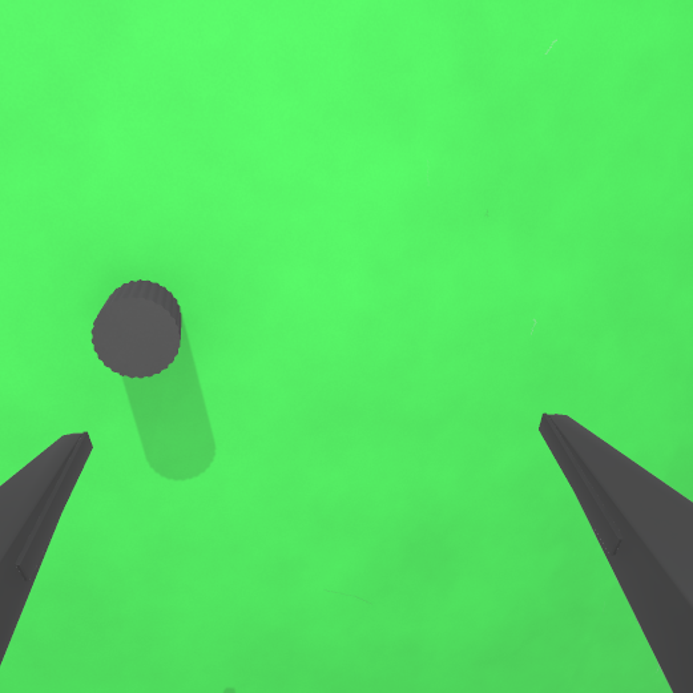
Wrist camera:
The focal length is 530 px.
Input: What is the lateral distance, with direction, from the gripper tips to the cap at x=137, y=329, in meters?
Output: 0.056 m to the left
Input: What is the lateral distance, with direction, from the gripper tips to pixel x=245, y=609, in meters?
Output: 0.033 m to the left
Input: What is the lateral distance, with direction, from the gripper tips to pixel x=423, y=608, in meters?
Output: 0.058 m to the right
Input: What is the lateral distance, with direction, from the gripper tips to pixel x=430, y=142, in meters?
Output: 0.046 m to the right
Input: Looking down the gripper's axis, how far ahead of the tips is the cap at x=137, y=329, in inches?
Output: 2.4 in
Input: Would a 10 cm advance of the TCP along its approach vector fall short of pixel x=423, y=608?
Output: no
